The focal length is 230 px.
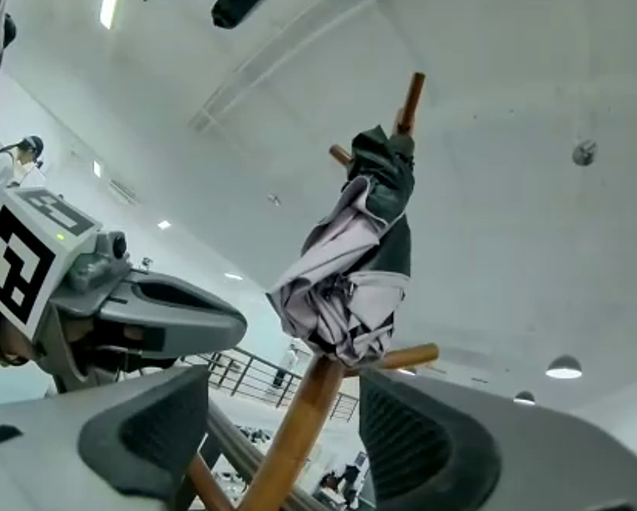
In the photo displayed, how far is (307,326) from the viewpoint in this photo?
14.9 centimetres

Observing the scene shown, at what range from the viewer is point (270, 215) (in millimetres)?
4016

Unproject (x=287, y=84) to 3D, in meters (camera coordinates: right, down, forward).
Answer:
(-0.273, -1.820, 2.122)

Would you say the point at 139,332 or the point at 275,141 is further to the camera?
the point at 275,141

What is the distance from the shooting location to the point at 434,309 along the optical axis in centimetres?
475.6

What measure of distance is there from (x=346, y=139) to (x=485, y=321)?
434.0 centimetres

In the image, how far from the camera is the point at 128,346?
0.127 metres

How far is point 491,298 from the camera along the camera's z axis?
367.2 cm

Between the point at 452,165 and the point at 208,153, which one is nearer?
the point at 452,165

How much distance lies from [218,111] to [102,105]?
189.1 cm

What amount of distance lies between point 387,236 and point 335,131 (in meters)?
2.704

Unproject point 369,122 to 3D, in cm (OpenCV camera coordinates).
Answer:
(56.3, -137.5, 225.0)

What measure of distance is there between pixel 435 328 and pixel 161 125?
273.15 inches

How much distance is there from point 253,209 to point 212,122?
1592mm

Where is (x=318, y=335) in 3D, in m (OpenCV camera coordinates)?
(0.001, 0.054, 0.153)

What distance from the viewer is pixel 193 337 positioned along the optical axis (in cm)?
14.9

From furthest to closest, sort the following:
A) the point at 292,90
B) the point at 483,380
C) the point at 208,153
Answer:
the point at 483,380
the point at 208,153
the point at 292,90

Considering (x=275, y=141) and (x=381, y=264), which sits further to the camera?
(x=275, y=141)

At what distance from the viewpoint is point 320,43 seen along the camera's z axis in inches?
65.80

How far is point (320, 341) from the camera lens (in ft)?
0.509

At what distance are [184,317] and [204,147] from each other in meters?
3.867

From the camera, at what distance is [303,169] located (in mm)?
3166

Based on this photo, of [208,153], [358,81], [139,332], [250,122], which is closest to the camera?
[139,332]
